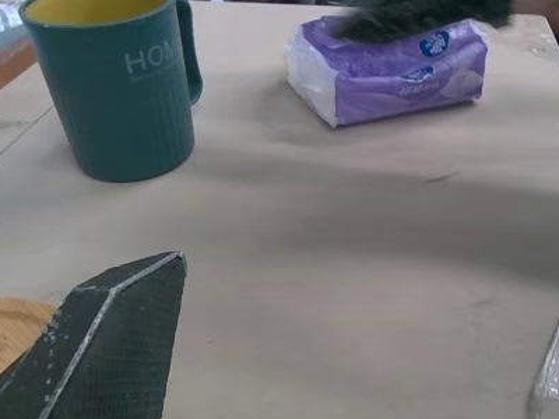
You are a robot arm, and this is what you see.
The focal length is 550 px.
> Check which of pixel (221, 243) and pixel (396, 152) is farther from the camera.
pixel (396, 152)
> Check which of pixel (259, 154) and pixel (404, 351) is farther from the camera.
pixel (259, 154)
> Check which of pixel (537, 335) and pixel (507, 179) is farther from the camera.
pixel (507, 179)
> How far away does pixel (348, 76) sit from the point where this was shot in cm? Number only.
34.8
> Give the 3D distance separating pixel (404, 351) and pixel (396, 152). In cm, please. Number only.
15.1
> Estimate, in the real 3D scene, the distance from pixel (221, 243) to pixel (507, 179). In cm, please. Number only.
16.2
